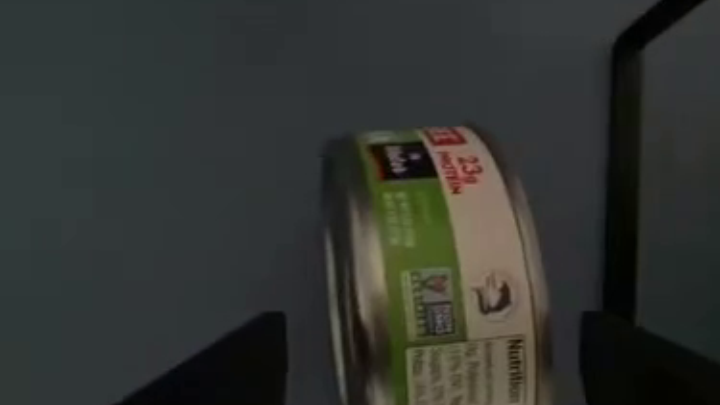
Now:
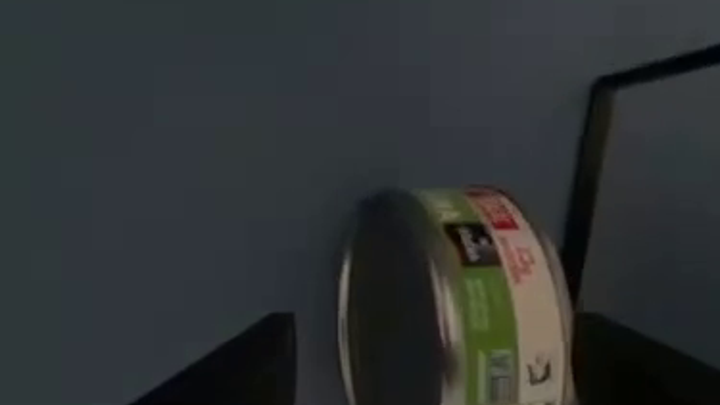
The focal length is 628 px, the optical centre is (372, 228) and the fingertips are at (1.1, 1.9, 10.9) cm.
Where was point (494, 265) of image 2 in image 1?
[426, 177]
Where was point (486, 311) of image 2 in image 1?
[410, 225]
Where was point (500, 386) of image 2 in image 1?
[436, 316]
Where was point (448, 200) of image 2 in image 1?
[390, 130]
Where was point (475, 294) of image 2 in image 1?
[395, 207]
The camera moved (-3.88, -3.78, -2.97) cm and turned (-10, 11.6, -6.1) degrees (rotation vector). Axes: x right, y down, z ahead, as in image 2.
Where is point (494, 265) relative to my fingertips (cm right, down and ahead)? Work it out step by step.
Match in image 1: (426, 177)
Lens distortion: small
Corrected for the turn = (426, 177) rotated by (10, -11.6, 6.1) degrees = (309, 63)
Shift in y = 63 - 265 = -202 px
Pixels from centre = 63 - 228 = -165 px
Depth = (focal length × move down - pixels from centre × move ahead) / shift = (628 × (-3.78) - (-165) × (-2.97)) / (-202) = (-2373.84 - 490.05) / (-202) = -2863.89 / (-202) = 14.2 cm
Right of the camera = (x - centre x) × depth / focal length = (494 - 372) × 14.2 / 628 = 2.8 cm
Down from the camera = (y - centre y) × depth / focal length = (265 - 228) × 14.2 / 628 = 0.8 cm
Offset = (right, down, depth) - fingertips = (2.8, 0.8, 14.2) - (1.1, 1.9, 10.9) = (1.7, -1.1, 3.3) cm
If I closed now, would that point be between the fingertips? no
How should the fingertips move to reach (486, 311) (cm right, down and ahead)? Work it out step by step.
Match in image 1: (410, 225)
Lens distortion: small
Corrected for the turn = (410, 225) rotated by (10, -11.6, 6.1) degrees = (288, 111)
Shift in y = 111 - 311 = -200 px
Pixels from centre = 111 - 228 = -117 px
Depth = (focal length × move down - pixels from centre × move ahead) / shift = (628 × (-3.78) - (-117) × (-2.97)) / (-200) = (-2373.84 - 347.49) / (-200) = -2721.33 / (-200) = 13.6 cm
Right of the camera = (x - centre x) × depth / focal length = (486 - 372) × 13.6 / 628 = 2.5 cm
Down from the camera = (y - centre y) × depth / focal length = (311 - 228) × 13.6 / 628 = 1.8 cm
Offset = (right, down, depth) - fingertips = (2.5, 1.8, 13.6) - (1.1, 1.9, 10.9) = (1.4, -0.1, 2.7) cm
If I closed now, would that point be between the fingertips? no
